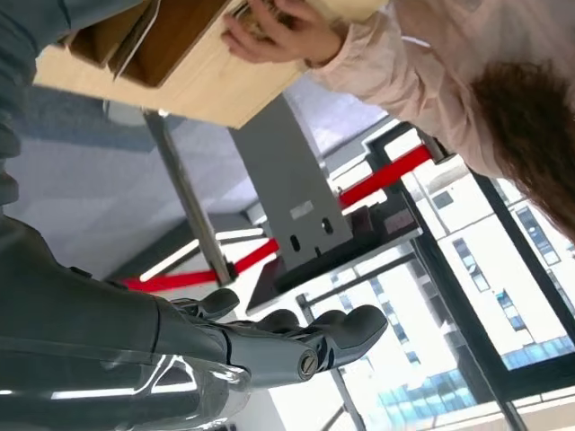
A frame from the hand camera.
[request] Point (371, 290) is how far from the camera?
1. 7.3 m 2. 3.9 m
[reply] 2
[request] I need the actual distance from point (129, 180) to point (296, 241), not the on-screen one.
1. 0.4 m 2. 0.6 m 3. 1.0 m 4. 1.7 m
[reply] 4
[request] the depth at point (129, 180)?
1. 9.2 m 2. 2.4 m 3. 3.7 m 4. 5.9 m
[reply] 2
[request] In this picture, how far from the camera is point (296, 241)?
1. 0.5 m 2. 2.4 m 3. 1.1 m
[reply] 3
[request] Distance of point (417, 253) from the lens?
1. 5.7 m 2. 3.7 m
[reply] 2
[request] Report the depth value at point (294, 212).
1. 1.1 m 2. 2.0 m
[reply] 1
